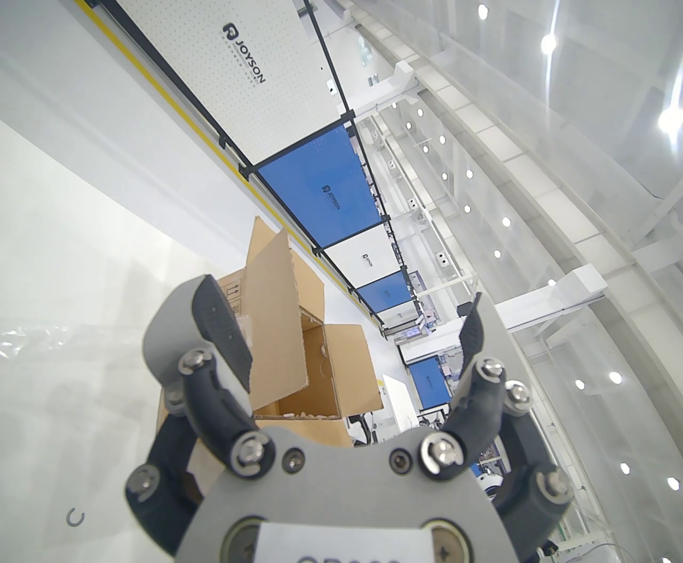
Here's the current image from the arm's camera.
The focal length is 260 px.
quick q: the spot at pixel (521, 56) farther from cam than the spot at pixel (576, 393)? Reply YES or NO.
NO.

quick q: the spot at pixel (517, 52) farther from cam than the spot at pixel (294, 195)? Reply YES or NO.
YES.

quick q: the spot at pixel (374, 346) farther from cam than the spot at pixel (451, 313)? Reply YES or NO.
NO.

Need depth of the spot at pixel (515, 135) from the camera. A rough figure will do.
5.3 meters.

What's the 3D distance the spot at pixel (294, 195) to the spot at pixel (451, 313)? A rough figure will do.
5.5 meters.

